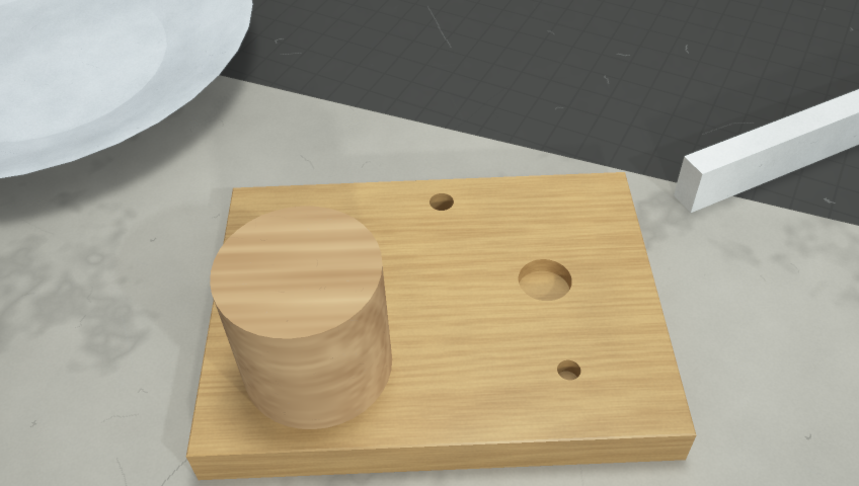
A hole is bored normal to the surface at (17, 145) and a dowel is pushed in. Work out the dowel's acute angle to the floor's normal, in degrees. about 21°
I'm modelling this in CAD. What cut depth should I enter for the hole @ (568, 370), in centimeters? about 0.6 cm
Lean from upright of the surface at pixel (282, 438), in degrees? about 90°
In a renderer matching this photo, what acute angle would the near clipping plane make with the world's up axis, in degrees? about 49°
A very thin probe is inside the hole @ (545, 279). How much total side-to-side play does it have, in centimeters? about 1.8 cm
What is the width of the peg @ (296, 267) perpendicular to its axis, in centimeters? about 4.6 cm
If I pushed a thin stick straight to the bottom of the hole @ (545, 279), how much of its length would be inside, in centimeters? about 0.6 cm
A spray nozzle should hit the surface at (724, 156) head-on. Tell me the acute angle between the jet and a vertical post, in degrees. about 0°
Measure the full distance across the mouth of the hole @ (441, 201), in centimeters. about 0.9 cm
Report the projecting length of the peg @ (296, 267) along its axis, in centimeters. about 4.6 cm
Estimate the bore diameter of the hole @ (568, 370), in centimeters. about 0.7 cm
